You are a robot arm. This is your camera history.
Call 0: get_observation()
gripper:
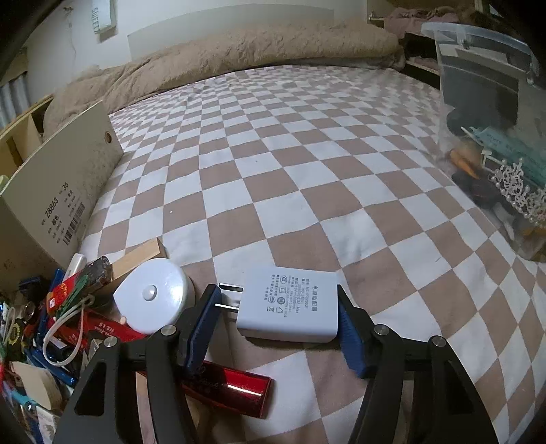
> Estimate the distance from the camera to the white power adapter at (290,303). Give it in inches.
3.7 inches or so.
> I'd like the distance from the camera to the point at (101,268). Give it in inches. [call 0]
The depth is 4.4 inches.
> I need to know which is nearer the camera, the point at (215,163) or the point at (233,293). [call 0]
The point at (233,293) is closest.
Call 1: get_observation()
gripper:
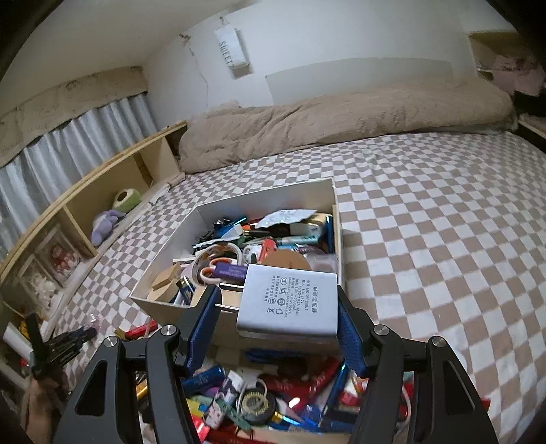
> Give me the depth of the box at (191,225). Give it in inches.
About 17.1 inches.
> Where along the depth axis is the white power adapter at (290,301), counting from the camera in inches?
It's 3.7 inches away.
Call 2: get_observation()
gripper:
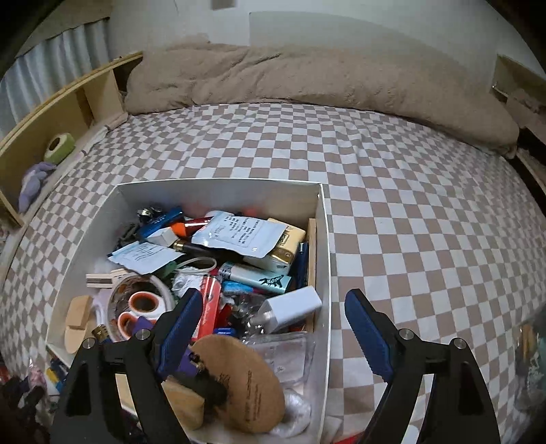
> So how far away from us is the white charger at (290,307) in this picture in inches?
It's roughly 6.9 inches from the lens.
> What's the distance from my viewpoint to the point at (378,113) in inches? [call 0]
The point at (378,113) sits about 11.8 inches away.
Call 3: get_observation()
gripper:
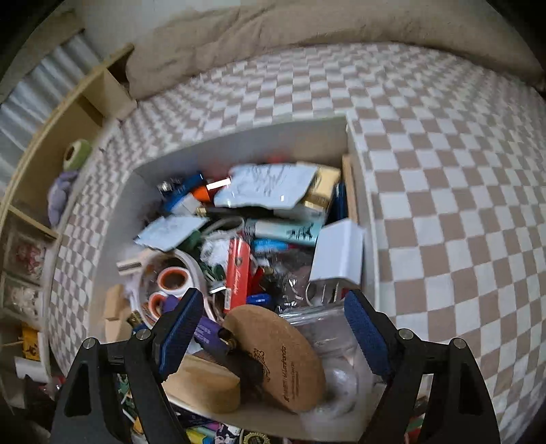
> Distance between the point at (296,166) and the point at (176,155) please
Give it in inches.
About 6.2 inches apart.
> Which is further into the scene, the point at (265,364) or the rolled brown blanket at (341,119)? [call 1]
Looks like the rolled brown blanket at (341,119).
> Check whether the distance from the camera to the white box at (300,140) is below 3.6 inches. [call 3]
nope
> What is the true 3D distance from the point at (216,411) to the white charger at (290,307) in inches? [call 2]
Estimated: 4.6 inches.
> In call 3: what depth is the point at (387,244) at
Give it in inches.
It's 8.7 inches away.
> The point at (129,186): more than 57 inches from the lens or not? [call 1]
nope
